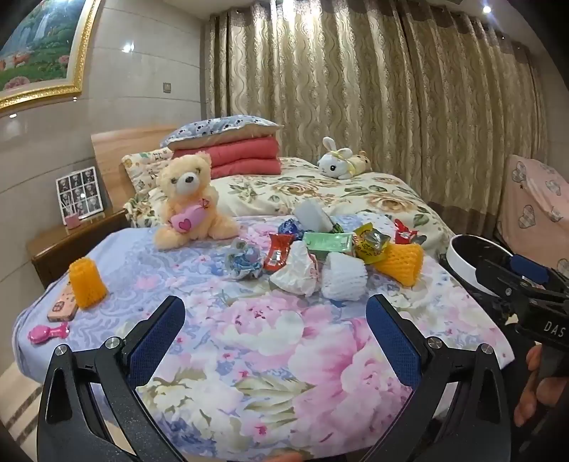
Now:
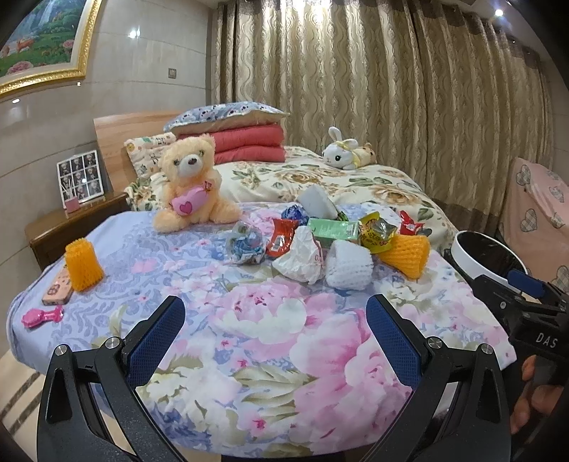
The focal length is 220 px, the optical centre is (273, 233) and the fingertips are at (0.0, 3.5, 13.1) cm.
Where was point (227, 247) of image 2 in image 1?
[226, 263]
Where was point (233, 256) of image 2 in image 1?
[232, 271]
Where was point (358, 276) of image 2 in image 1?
[353, 287]
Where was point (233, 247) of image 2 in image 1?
[232, 263]
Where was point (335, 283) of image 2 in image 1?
[331, 295]
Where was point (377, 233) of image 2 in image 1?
[371, 243]
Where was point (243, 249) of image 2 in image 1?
[242, 265]
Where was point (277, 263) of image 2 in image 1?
[274, 277]
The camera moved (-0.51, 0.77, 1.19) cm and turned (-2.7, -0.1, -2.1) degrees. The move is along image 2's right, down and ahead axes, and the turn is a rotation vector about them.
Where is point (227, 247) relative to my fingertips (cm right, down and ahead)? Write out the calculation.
In image 1: (226, 263)
Lens distortion: small
Corrected for the turn = (226, 263) rotated by (2.7, 0.1, 2.1) degrees = (226, 251)
Parallax in y = 251 − 247 = 4 px, too small to triangulate
Estimated depth ≈ 33.6 cm
Right of the camera = (x − centre x) × depth ÷ focal length = (227 − 273) × 33.6 ÷ 220 = -7.0 cm
Down from the camera = (y − centre y) × depth ÷ focal length = (247 − 233) × 33.6 ÷ 220 = 2.1 cm
Offset = (right, down, depth) − fingertips = (-7.0, 2.1, 33.6) − (0.0, 3.5, 13.1) = (-7.0, -1.4, 20.5) cm
Would the fingertips close on that exact spot? no
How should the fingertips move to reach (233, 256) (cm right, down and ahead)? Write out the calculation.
In image 1: (232, 271)
Lens distortion: small
Corrected for the turn = (232, 271) rotated by (2.7, 0.1, 2.1) degrees = (232, 259)
Parallax in y = 259 − 256 = 3 px, too small to triangulate
Estimated depth ≈ 33.0 cm
Right of the camera ≈ -6.2 cm
Down from the camera ≈ 3.5 cm
Offset = (right, down, depth) − fingertips = (-6.2, 3.5, 33.0) − (0.0, 3.5, 13.1) = (-6.2, 0.0, 19.9) cm
Would the fingertips close on that exact spot? no
